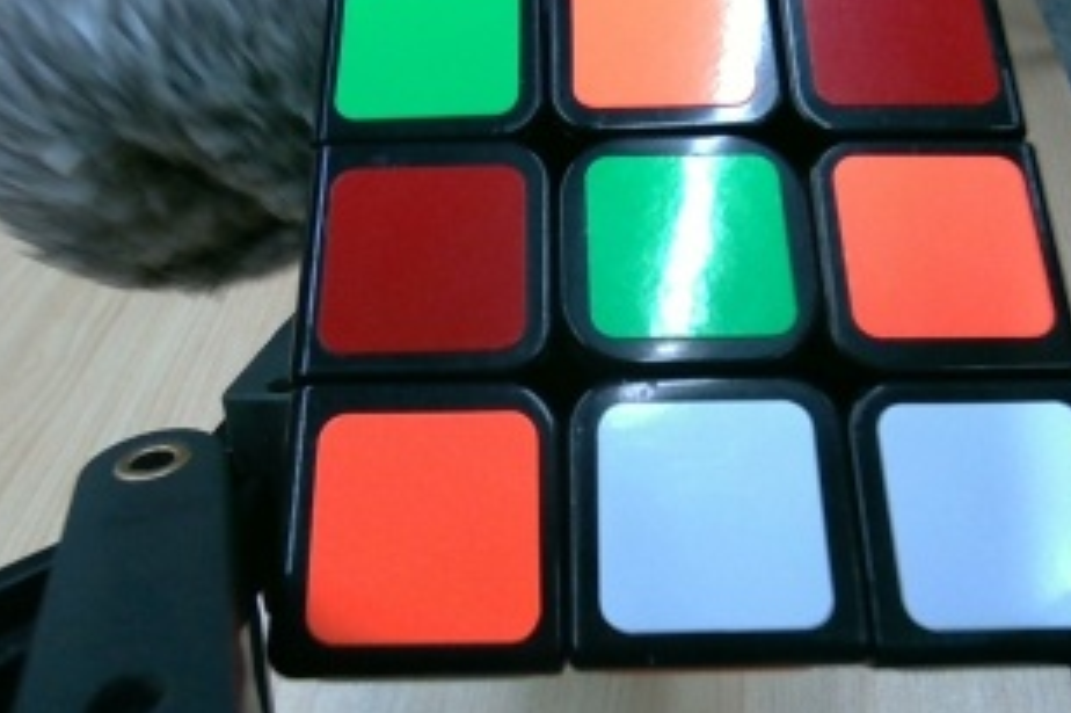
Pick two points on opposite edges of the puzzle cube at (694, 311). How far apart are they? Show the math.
True size ≈ 7.4 cm
Edges: (297, 322), (1065, 302)
Size in pixels = √((1065 - 297)² + (322 - 302)²) = 768 px
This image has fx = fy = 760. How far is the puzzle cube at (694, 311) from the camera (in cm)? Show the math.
Depth = focal length × true size / size in pixels = 760 × 7.4 / 768 = 7.3 cm
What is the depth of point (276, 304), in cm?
26.1
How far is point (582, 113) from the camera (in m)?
0.078
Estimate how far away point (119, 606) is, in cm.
5.6
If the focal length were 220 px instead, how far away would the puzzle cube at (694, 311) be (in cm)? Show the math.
Depth = focal length × true size / size in pixels = 220 × 7.4 / 768 = 2.1 cm
